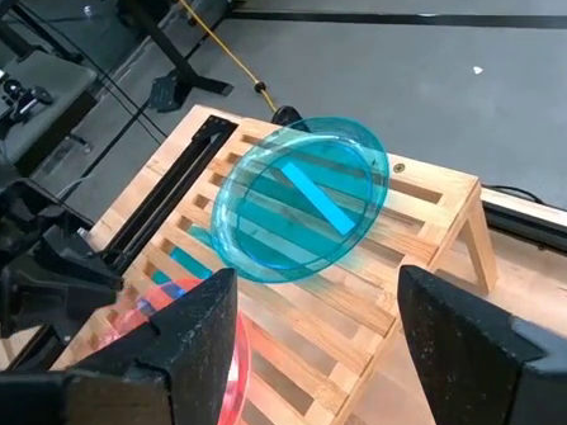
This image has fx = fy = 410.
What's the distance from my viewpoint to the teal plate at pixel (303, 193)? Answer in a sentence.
The teal plate at pixel (303, 193) sits 34.2 cm from the camera.
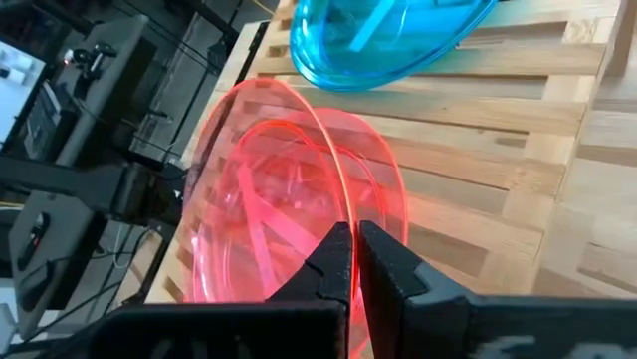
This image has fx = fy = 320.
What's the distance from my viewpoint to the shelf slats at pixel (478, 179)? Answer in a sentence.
The shelf slats at pixel (478, 179) sits 14.3 cm from the camera.
